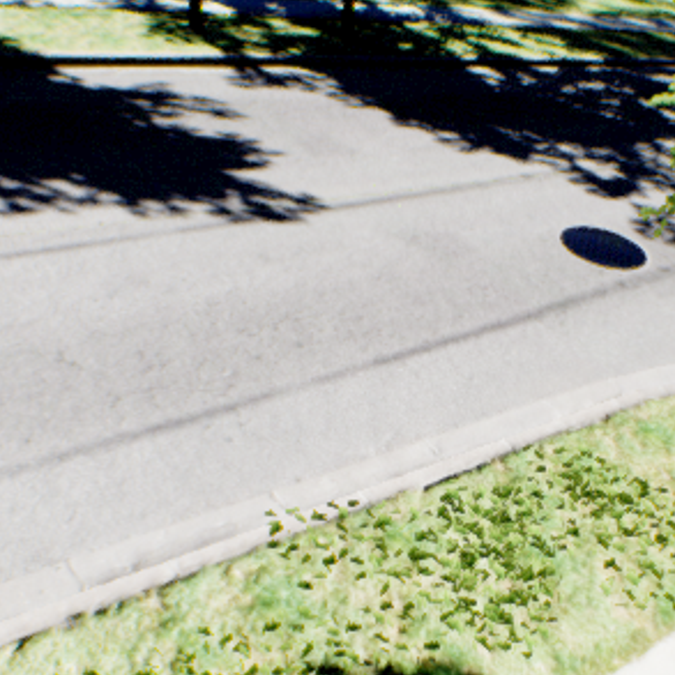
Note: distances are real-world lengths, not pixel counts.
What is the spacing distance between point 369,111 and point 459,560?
8.78 metres

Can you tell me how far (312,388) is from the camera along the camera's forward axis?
21.0 feet

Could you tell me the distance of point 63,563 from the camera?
4.76 m

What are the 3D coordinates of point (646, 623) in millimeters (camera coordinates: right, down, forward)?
(2030, 1865, 4368)

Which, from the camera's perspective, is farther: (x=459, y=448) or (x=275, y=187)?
(x=275, y=187)

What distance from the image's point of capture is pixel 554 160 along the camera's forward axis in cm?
1152

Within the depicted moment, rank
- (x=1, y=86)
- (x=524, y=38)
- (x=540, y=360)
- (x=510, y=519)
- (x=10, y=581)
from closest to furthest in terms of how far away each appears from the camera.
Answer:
(x=10, y=581)
(x=510, y=519)
(x=540, y=360)
(x=1, y=86)
(x=524, y=38)

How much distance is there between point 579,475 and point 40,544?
3.74 metres

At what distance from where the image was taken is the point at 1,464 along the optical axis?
5442 mm

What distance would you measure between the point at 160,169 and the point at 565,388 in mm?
5392

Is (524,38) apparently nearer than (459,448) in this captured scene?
No

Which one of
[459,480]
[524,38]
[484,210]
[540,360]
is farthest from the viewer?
[524,38]

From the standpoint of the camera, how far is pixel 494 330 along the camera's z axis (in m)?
7.43

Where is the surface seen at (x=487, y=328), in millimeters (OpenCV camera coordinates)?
(1522, -86, 7452)

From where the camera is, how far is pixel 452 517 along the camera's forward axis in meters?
5.03

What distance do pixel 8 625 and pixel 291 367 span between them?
10.1ft

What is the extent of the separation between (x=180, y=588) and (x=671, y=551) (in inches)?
134

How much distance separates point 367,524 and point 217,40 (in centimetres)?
1042

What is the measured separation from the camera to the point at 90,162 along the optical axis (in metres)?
9.45

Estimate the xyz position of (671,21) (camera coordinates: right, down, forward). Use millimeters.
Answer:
(9373, -8641, 21282)

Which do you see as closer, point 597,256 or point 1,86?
point 597,256

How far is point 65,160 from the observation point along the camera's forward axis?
9420 millimetres

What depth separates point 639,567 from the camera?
471cm
